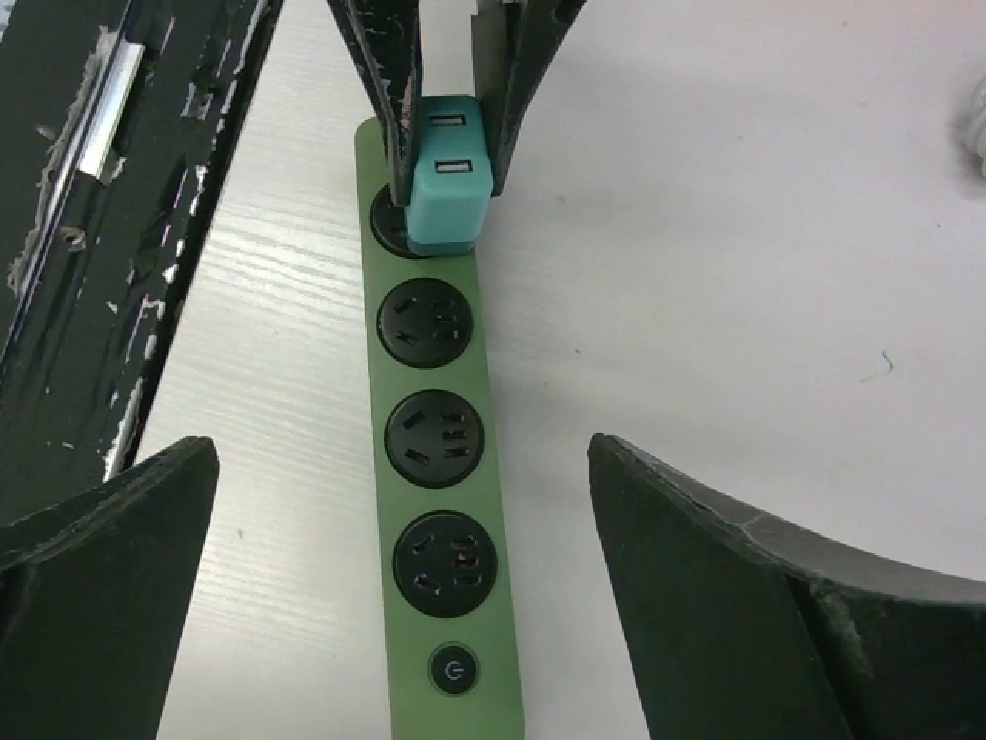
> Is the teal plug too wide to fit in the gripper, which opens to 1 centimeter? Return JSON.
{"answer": true}
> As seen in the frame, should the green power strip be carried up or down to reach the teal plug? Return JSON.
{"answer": "up"}
